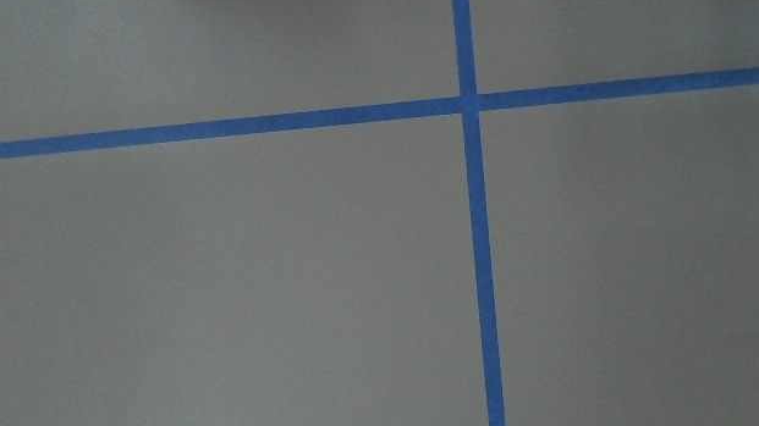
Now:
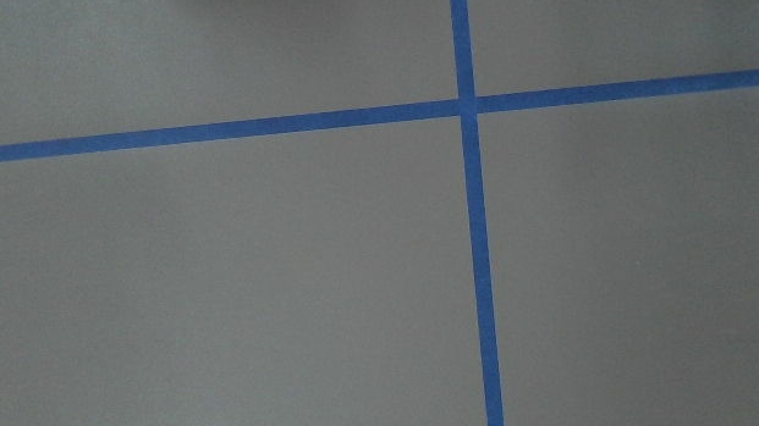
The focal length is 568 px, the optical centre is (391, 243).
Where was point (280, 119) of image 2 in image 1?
[281, 116]
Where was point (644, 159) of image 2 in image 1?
[646, 157]
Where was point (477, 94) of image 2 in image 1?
[478, 92]
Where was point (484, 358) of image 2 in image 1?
[485, 356]
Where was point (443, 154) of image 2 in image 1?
[444, 152]
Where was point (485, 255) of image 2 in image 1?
[487, 253]
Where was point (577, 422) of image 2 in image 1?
[578, 421]
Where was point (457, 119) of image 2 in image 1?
[459, 116]
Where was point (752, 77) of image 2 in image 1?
[753, 75]
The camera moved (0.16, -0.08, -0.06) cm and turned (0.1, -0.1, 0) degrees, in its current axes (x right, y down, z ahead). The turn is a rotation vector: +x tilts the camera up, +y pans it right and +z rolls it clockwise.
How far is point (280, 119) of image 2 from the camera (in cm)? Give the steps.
Same point in image 1: (281, 116)
Lens distortion: small
Corrected for the turn = (281, 116) rotated by (-0.1, 0.1, 0) degrees = (282, 117)
Disparity in x = 282 − 280 = 2 px, too small to triangulate
Depth by eye ≈ 34.0 cm
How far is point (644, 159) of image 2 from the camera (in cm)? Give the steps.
Same point in image 1: (646, 157)
Lens distortion: small
Corrected for the turn = (646, 157) rotated by (-0.1, 0.1, 0) degrees = (647, 158)
Disparity in x = 647 − 644 = 3 px, too small to triangulate
Depth by eye ≈ 33.1 cm
